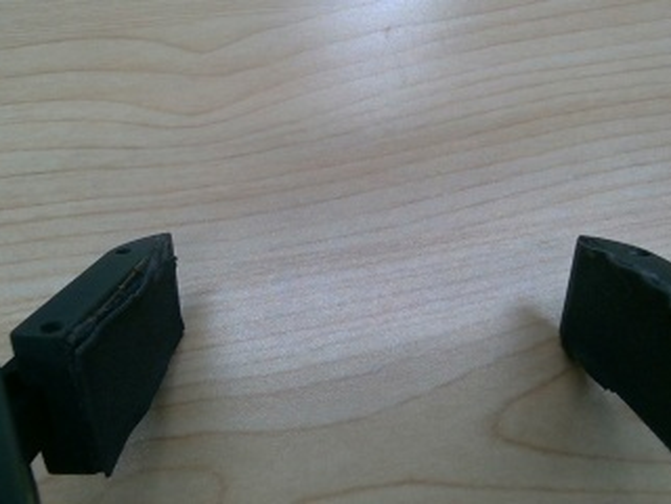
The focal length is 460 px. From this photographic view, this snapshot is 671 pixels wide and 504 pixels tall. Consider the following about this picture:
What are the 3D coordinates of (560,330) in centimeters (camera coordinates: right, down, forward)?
(4.9, 1.7, 9.9)

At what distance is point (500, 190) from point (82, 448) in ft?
0.341

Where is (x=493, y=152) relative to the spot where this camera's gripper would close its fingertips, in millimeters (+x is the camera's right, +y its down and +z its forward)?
(35, -34, 8)

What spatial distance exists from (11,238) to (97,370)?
0.069m

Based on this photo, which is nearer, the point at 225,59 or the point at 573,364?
the point at 573,364

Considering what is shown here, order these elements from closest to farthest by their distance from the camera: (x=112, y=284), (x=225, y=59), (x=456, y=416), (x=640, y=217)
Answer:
(x=112, y=284) < (x=456, y=416) < (x=640, y=217) < (x=225, y=59)

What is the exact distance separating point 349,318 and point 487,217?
4.3 cm

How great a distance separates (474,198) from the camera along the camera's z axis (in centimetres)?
11.6

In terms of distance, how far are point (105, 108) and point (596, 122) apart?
0.138 m

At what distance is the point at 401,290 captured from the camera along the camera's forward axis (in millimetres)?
105

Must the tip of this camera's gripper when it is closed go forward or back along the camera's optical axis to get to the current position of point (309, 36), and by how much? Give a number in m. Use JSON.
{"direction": "forward", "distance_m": 0.027}

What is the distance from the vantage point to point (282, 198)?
0.115 m

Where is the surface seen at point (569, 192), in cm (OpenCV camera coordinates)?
(5.9, -1.5, 11.7)

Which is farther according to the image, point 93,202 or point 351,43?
point 351,43

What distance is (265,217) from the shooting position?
11.3 centimetres

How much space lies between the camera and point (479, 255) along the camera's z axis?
0.109 m

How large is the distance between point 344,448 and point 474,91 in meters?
0.102

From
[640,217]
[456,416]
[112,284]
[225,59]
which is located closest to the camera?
[112,284]

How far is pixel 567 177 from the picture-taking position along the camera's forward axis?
11.9cm

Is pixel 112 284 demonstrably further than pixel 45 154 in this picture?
No

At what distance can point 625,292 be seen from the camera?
0.234 feet

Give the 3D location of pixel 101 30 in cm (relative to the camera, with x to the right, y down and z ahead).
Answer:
(-7.4, -7.0, 14.1)

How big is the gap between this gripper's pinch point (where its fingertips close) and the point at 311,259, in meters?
0.015

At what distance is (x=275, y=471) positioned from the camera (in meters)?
0.088

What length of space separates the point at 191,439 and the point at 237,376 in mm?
15

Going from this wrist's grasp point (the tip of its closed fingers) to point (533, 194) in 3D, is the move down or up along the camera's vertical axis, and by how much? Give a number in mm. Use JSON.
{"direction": "up", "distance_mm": 22}

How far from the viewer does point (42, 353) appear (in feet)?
0.190
